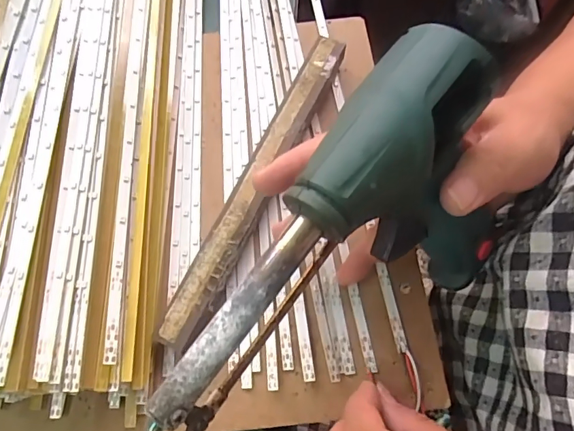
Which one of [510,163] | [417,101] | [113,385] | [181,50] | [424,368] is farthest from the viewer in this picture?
[181,50]

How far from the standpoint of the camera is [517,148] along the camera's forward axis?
0.194 m

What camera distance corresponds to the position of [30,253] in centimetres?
21.8

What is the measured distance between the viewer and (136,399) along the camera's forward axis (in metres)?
0.230

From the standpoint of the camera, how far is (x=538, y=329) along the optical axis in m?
0.200

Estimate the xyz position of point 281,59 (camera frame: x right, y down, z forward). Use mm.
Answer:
(-5, -109, 313)

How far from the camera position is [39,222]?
0.226m

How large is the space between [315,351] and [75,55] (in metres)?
0.232

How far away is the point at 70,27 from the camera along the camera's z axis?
0.912 feet

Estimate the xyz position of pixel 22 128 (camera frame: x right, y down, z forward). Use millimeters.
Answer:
(-158, -51, 254)

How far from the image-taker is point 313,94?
0.287 metres

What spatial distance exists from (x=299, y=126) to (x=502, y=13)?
93.0 centimetres

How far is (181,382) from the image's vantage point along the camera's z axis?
0.140m

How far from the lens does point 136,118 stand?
27.2cm

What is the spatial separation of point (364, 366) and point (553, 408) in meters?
0.090

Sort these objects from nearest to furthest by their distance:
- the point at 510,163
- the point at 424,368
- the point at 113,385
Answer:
1. the point at 510,163
2. the point at 113,385
3. the point at 424,368

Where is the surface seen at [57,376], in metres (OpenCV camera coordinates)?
(-0.112, 0.078, 0.206)

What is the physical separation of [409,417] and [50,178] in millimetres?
225

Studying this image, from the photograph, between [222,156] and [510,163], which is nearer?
[510,163]

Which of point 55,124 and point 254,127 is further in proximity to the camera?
point 254,127

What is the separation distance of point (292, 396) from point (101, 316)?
11.1 cm

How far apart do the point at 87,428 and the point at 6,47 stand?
23.7 cm

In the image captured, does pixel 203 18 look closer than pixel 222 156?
No
